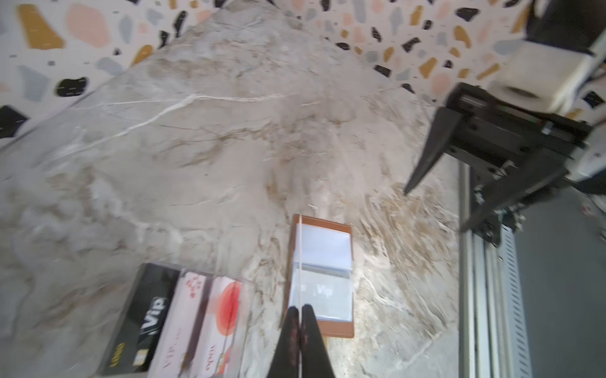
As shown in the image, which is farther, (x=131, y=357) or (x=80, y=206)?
(x=80, y=206)

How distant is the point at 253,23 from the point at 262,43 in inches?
2.82

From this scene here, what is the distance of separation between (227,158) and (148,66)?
226 mm

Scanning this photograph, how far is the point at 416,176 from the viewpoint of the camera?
20.8 cm

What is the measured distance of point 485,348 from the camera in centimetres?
36.1

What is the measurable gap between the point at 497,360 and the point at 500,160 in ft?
1.172

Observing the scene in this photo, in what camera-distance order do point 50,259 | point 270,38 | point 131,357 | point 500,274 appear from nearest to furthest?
1. point 131,357
2. point 50,259
3. point 500,274
4. point 270,38

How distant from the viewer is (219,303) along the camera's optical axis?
0.229 metres

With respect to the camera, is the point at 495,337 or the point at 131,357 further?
the point at 495,337

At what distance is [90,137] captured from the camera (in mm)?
309

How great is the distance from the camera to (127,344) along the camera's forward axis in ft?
0.608

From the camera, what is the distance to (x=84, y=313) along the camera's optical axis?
231mm

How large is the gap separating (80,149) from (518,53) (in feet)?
1.517

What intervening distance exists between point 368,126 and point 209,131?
0.348 metres

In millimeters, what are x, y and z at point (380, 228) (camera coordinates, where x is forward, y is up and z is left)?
(394, -53, -150)

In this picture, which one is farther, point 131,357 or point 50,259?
point 50,259

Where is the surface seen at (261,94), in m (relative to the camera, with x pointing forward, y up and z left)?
(0.444, 0.202, 0.078)

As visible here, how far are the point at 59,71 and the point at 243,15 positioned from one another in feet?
1.316

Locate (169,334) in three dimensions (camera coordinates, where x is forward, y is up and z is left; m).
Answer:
(0.201, -0.120, 0.122)

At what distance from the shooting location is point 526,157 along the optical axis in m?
0.174

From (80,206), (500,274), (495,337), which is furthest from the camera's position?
(500,274)

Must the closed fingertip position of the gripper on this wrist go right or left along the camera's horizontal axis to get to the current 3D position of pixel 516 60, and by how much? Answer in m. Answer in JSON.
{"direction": "right", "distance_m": 0.120}

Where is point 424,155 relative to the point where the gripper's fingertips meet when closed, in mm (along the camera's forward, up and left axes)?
(107, 89, -119)

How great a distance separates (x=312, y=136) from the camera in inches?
17.26

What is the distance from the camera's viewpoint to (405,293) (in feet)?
1.167

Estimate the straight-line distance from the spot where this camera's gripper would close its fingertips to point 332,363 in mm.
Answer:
247

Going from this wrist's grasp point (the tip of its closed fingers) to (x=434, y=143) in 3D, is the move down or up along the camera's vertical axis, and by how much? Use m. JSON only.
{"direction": "up", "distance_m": 0.098}
